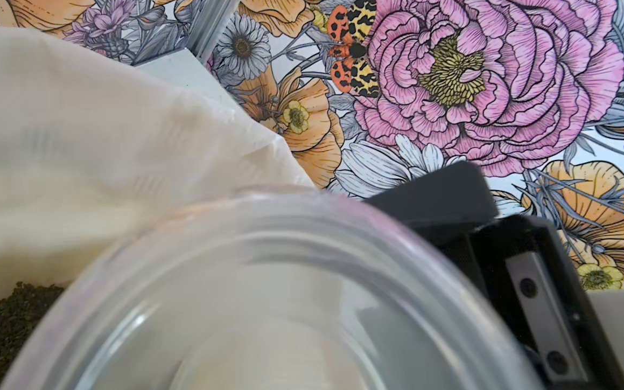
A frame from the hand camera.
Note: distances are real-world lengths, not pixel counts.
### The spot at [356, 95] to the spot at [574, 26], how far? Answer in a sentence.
Measured in 3D, the distance from the spot at [356, 95] to the spot at [574, 26] is 30.5 centimeters.

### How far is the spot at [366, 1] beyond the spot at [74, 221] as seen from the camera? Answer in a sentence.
The additional distance from the camera to the spot at [366, 1], beyond the spot at [74, 221], is 26.9 centimeters.

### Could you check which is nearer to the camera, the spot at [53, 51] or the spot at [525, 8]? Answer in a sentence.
Measured from the camera, the closer of the spot at [53, 51] and the spot at [525, 8] is the spot at [53, 51].

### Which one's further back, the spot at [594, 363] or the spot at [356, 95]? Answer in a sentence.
Of the spot at [594, 363] and the spot at [356, 95], the one with the larger depth is the spot at [356, 95].

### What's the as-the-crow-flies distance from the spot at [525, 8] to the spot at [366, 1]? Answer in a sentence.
The distance separating the spot at [525, 8] and the spot at [366, 1] is roughly 21.3 centimeters.

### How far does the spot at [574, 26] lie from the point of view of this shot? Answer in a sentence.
From the viewpoint of this photo, the spot at [574, 26] is 47.4 centimeters away.

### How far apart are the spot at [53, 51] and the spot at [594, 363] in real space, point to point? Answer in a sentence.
Measured point to point, the spot at [53, 51] and the spot at [594, 363] are 24.7 centimeters apart.

